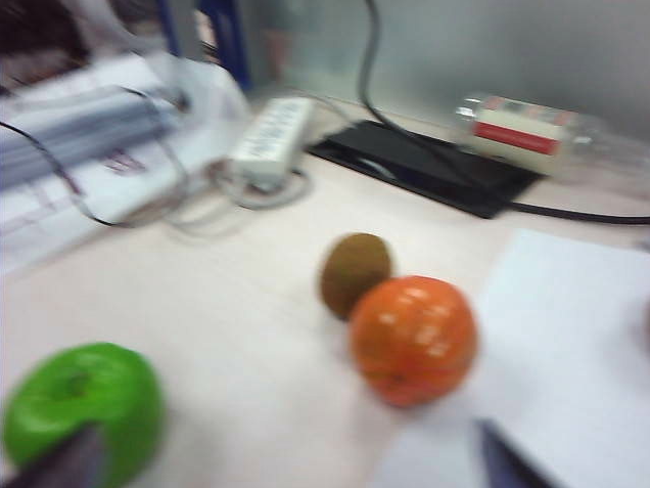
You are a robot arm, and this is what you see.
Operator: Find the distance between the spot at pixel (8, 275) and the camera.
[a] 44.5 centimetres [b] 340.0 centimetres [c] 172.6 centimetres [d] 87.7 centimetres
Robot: [a]
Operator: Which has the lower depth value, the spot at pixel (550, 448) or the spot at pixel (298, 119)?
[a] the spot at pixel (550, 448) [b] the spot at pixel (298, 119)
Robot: [a]
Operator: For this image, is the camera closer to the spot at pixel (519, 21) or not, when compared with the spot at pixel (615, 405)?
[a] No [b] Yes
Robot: [a]
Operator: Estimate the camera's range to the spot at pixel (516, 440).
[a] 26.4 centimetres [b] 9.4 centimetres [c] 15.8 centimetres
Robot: [a]
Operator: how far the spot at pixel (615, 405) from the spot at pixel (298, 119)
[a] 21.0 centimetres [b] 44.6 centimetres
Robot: [b]
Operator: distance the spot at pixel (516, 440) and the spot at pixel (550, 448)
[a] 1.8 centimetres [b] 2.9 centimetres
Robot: [a]
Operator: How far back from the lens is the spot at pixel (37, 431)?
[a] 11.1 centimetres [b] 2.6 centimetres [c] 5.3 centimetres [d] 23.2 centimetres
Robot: [d]
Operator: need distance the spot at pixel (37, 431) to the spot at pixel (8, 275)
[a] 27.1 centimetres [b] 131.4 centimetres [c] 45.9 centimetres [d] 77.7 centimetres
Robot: [a]
